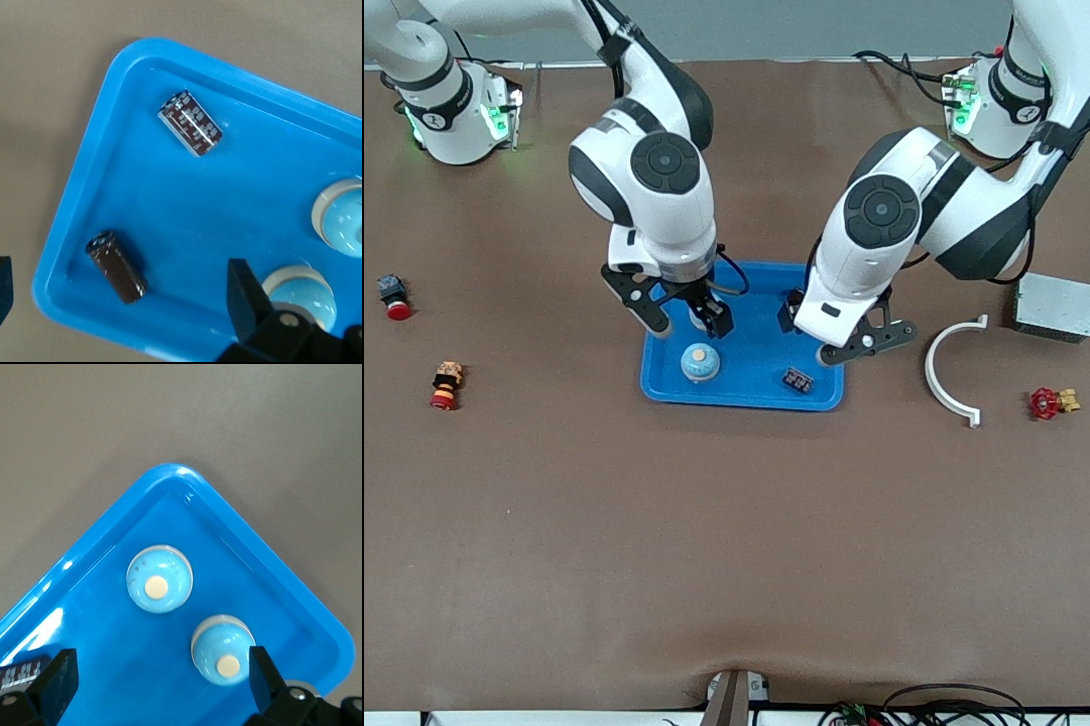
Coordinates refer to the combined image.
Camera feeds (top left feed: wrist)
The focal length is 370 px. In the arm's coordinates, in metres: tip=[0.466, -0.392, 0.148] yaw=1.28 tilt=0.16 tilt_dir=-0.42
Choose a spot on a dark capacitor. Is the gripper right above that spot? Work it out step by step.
Dark capacitor: at (117, 266)
Spot straight below the gripper: (134, 169)
Gap right in the picture ≈ -0.015 m
Gap up in the picture ≈ -0.081 m
Picture right, in the arm's axes = (cos(yaw), sin(yaw)) = (cos(1.28), sin(1.28)) = (0.287, 0.958)
Picture up, in the arm's axes = (-sin(yaw), cos(yaw)) = (-0.958, 0.287)
Move = gap right × picture right + gap up × picture up = -0.015 × (0.287, 0.958) + (-0.081) × (-0.958, 0.287) = (0.073, -0.038) m
New position = tip + move = (0.466, -0.392) + (0.073, -0.038) = (0.539, -0.430) m
Distance to move = √(0.073² + (-0.038)²) = 0.082 m
Lined up (within 0.02 m)? 0.082 ≥ 0.02, so no
